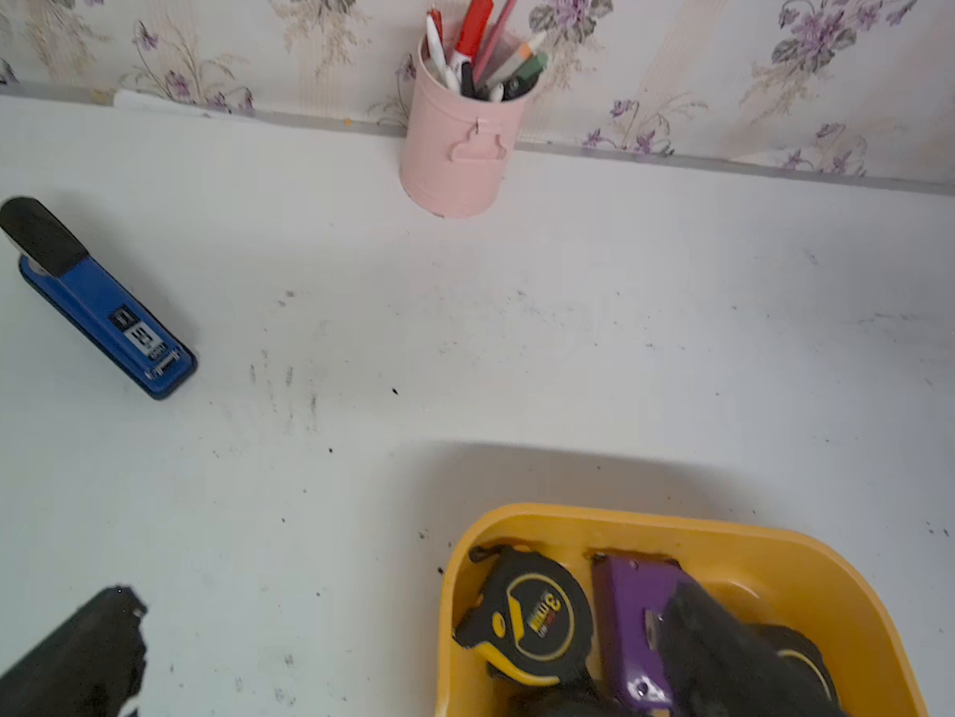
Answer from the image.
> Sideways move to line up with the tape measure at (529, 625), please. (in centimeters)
right by 6.9 cm
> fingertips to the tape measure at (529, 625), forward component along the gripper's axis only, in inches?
4.7 in
